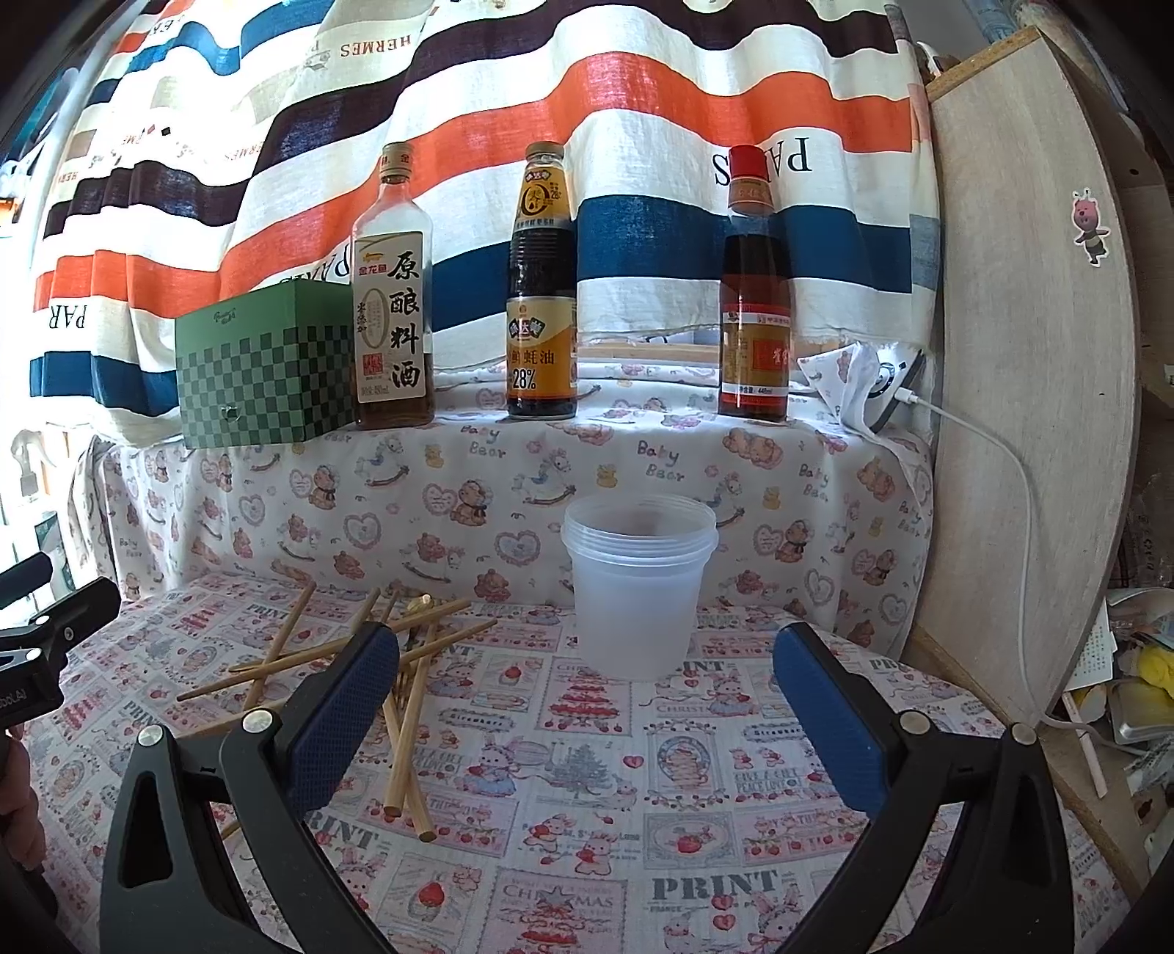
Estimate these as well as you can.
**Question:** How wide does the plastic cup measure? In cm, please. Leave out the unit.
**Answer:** 7.6

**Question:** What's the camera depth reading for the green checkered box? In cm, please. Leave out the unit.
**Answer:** 28.7

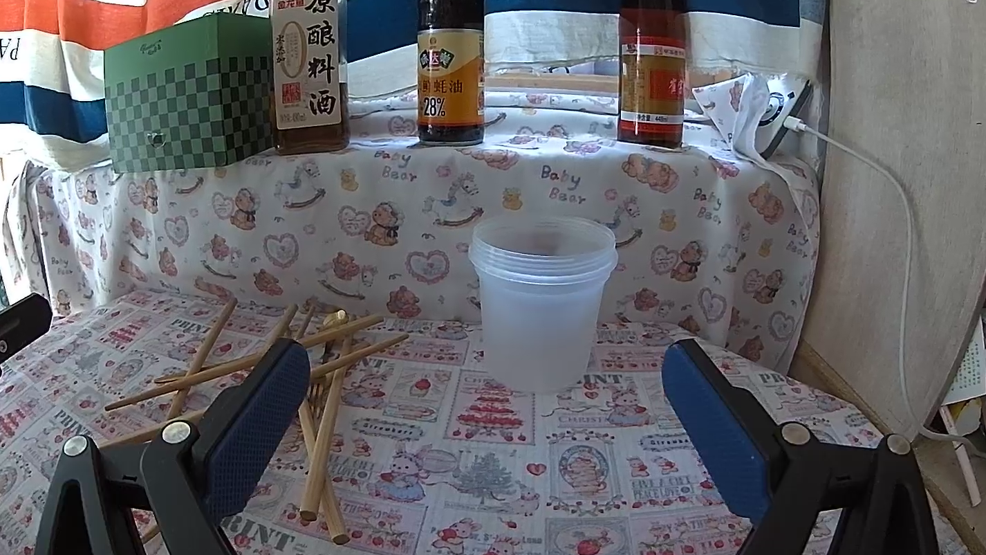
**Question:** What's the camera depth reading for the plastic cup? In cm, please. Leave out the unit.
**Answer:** 24.0

